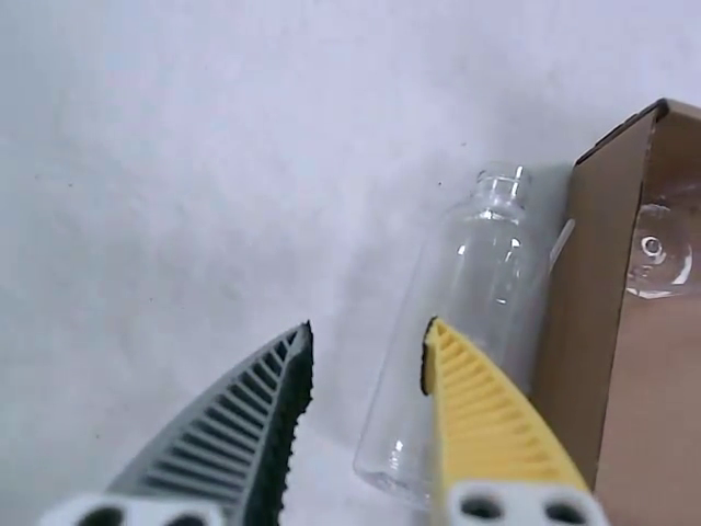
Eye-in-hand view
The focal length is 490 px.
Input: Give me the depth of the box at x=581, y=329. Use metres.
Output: Estimated at 0.150 metres.
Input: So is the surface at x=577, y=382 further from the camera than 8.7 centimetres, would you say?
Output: yes
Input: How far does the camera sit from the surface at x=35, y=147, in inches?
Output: Its depth is about 6.9 inches.
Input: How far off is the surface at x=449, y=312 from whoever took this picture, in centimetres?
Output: Somewhere near 17.9 centimetres.
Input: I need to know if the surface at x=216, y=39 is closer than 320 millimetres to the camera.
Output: yes
